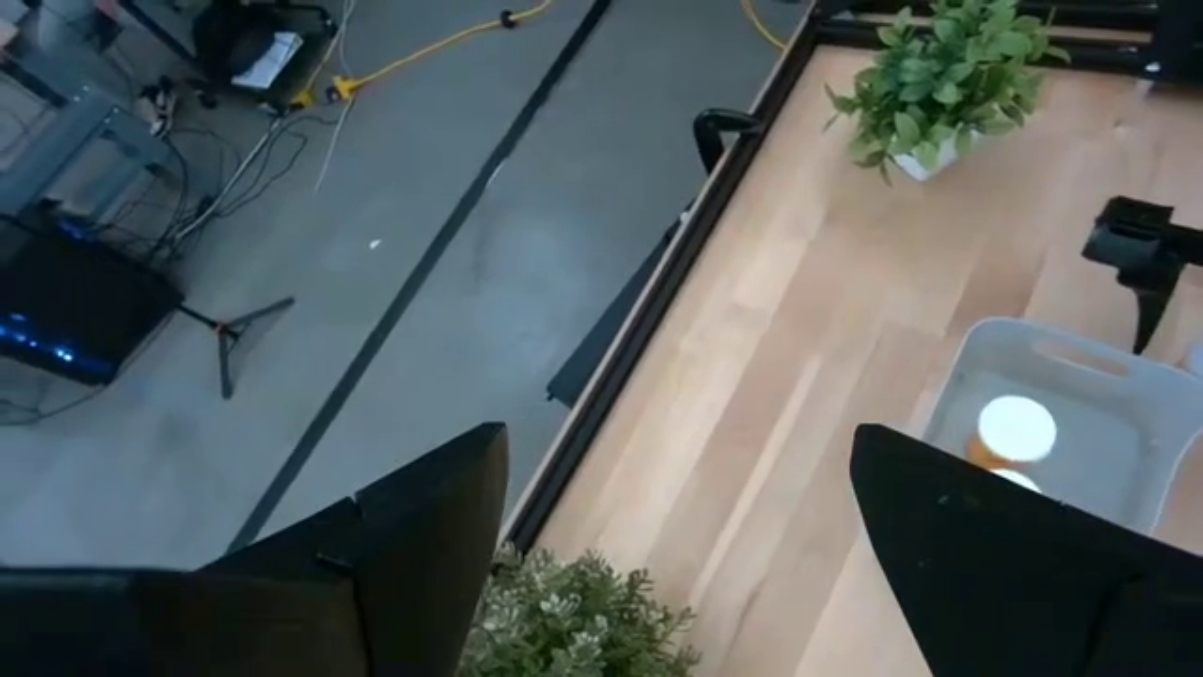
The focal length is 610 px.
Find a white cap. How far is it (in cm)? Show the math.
Location: (1017, 425)
Edges: (1016, 397), (1016, 461)
Apparent size = 461 - 397 = 64 px
Real size ≈ 4.5 cm
Depth = focal length * real size / apparent size = 610 * 4.5 / 64 = 42.9 cm
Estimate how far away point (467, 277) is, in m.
1.972
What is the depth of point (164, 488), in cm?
197.8
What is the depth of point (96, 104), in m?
2.323
